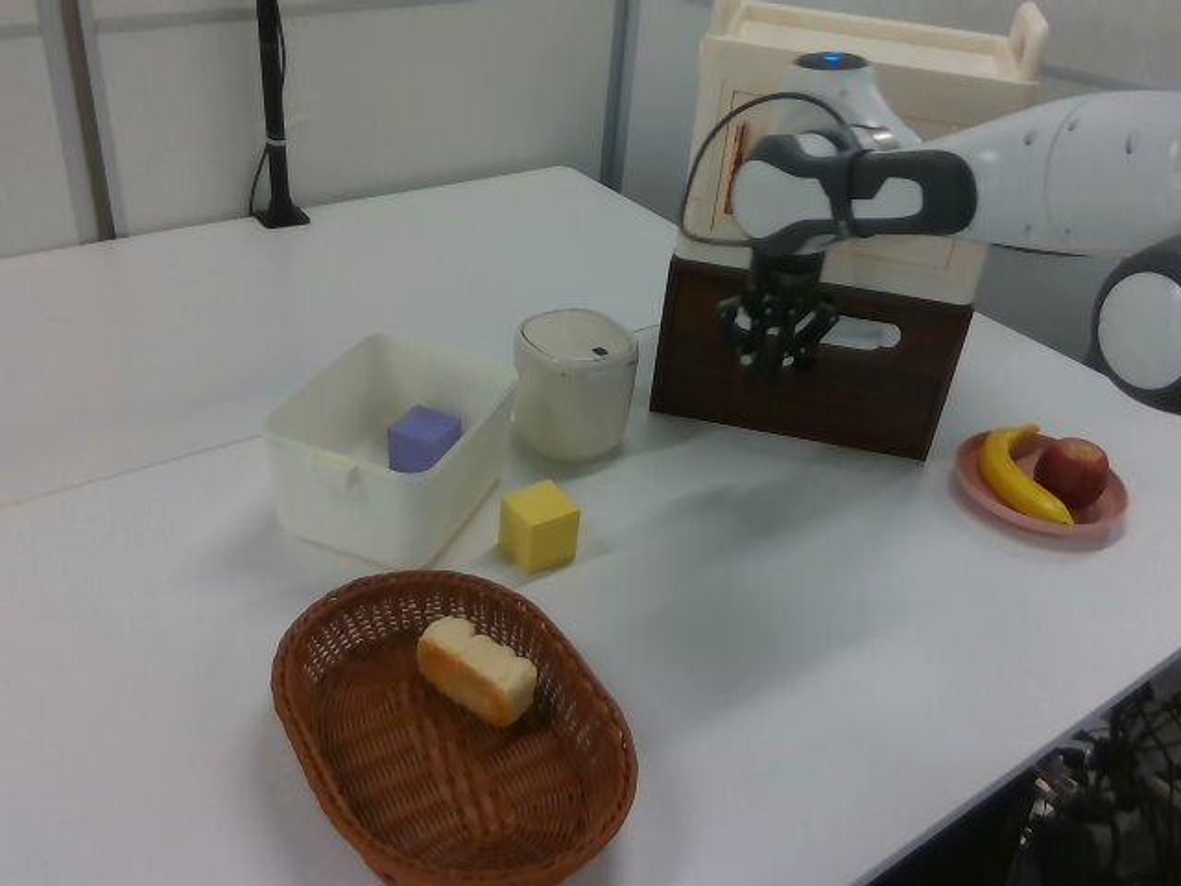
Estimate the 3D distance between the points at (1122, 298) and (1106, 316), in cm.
2.0
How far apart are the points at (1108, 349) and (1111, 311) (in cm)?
2.4
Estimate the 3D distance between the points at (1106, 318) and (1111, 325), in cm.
1.0
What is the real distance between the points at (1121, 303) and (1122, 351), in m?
0.028
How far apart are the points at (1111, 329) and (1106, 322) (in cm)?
1.0
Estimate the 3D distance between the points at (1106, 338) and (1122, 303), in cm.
2.7
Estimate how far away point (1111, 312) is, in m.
0.668
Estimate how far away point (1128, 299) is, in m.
0.653
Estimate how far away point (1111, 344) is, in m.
0.670
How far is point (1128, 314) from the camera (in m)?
0.651
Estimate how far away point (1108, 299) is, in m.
0.678
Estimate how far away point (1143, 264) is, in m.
0.656
